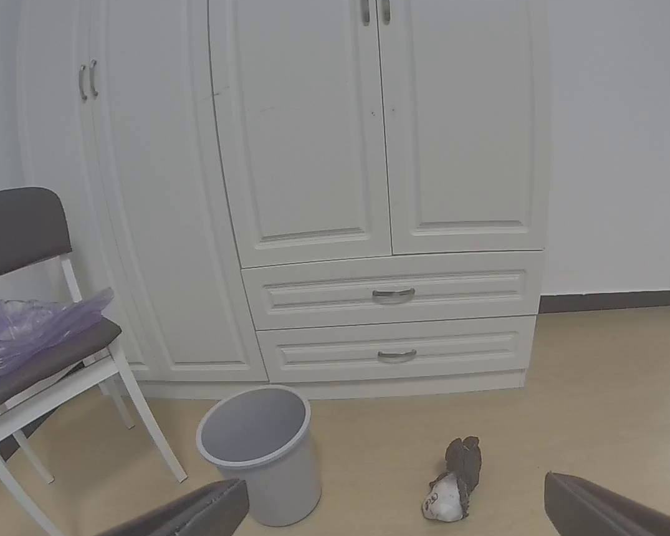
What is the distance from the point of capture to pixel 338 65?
687 millimetres

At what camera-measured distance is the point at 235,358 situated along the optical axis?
3.141ft

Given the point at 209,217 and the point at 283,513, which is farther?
the point at 209,217

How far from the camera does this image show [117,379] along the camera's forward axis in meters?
1.081

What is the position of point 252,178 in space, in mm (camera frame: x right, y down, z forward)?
(-204, -220, 792)

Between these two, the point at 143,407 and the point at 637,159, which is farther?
the point at 637,159

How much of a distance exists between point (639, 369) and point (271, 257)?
4.278 ft

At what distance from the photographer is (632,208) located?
1.089m

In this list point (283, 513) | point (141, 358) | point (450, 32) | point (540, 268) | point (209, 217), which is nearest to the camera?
point (283, 513)

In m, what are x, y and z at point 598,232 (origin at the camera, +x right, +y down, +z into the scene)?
(1.169, -0.204, 1.164)

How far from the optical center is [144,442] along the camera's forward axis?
2.791 ft

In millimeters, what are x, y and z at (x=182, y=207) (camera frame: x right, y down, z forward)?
(-405, -167, 840)

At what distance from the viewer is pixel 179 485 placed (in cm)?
68.8

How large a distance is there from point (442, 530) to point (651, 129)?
172.9 centimetres

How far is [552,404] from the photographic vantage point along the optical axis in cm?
75.6

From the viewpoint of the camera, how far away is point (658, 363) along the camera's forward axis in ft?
2.622

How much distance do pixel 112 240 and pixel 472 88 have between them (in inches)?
41.28

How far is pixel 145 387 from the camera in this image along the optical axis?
42.04 inches

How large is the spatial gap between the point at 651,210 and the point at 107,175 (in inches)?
82.74

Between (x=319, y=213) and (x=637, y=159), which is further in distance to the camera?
(x=637, y=159)

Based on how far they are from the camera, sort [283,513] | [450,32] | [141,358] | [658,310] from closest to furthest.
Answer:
[283,513] → [450,32] → [141,358] → [658,310]

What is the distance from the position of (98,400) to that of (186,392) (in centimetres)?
45.1

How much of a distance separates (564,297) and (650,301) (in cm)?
54.2
